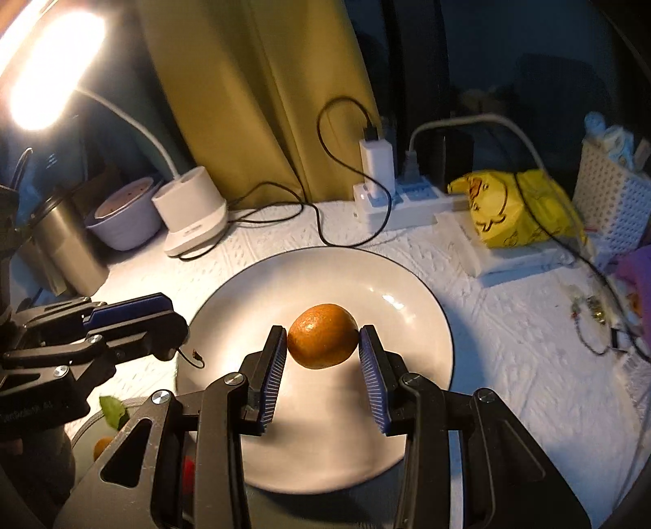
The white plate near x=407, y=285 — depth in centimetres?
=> ~16.7 centimeters
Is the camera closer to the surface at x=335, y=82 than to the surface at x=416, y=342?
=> No
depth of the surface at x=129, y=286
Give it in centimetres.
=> ~25.8 centimeters
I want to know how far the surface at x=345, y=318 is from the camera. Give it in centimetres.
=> ~11.7 centimeters
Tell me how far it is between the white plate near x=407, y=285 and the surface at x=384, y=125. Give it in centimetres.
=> ~19.0 centimeters
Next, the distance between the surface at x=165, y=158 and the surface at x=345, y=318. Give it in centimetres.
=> ~31.7 centimeters
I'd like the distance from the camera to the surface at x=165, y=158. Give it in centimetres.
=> ~26.6 centimeters
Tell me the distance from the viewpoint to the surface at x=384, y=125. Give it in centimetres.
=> ~24.7 centimeters
